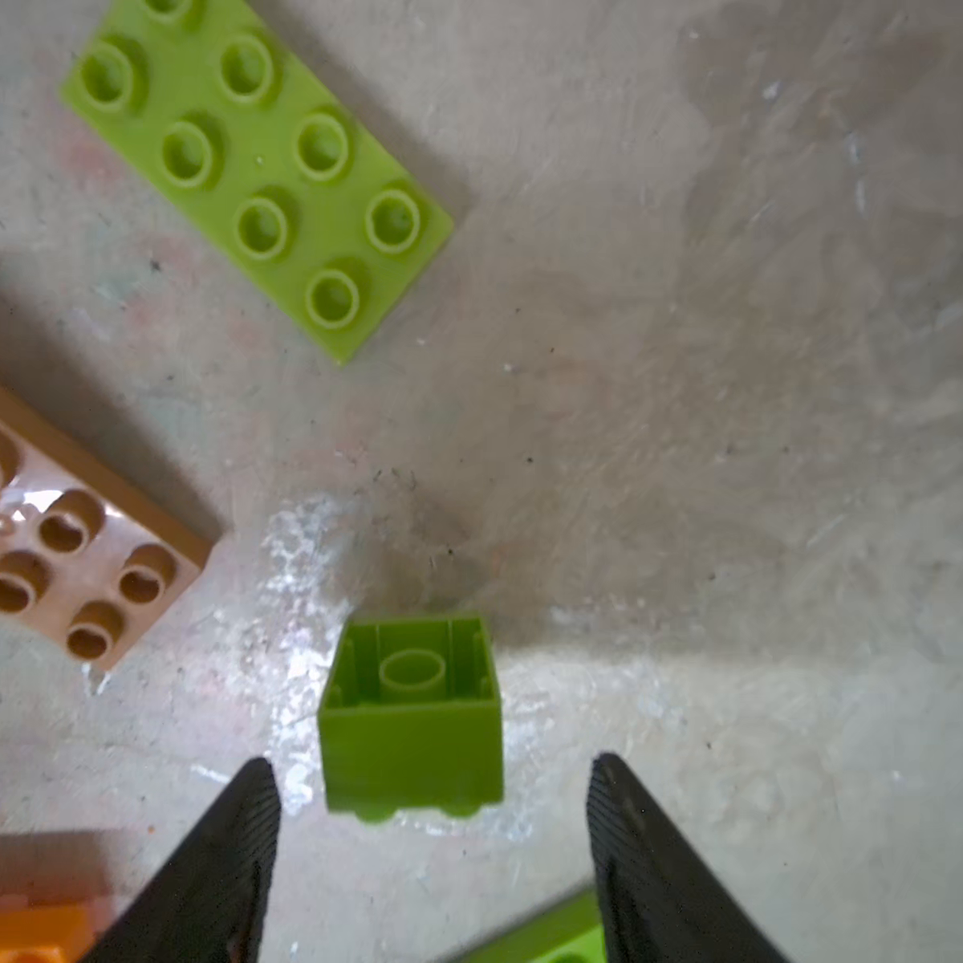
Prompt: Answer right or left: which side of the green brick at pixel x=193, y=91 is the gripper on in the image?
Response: right

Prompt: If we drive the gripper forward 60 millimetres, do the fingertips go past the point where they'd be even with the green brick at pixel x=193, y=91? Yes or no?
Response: yes

